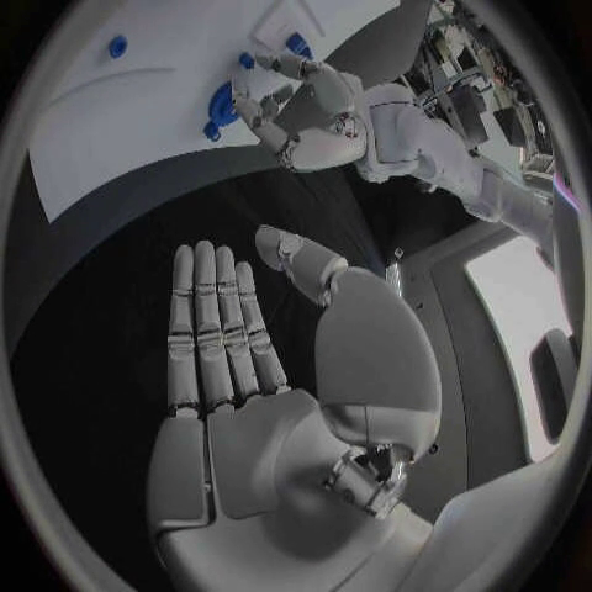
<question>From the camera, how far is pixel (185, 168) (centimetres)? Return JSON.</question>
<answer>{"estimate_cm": 21.5}</answer>
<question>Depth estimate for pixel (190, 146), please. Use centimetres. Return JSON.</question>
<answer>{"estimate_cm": 18.2}</answer>
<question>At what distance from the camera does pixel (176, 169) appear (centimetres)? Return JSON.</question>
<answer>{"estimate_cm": 20.0}</answer>
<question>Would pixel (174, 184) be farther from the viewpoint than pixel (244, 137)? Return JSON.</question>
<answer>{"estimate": false}</answer>
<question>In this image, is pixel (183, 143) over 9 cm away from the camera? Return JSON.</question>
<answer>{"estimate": true}</answer>
